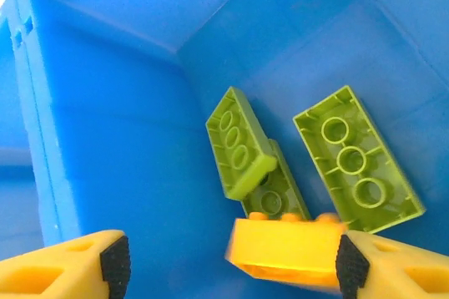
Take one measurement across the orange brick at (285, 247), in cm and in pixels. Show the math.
Physical size: about 2.6 cm
Edge pixels: (281, 281), (289, 220)
Apparent size = sqrt((289 - 281)^2 + (281 - 220)^2) = 62 px
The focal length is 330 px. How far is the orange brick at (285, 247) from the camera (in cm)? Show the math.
Depth = focal length * physical size / apparent size = 330 * 2.6 / 62 = 13.8 cm
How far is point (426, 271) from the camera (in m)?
0.070
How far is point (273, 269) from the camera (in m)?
0.136
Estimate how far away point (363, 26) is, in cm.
17.8
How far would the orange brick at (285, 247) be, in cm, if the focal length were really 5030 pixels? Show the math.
Depth = focal length * physical size / apparent size = 5030 * 2.6 / 62 = 210.9 cm
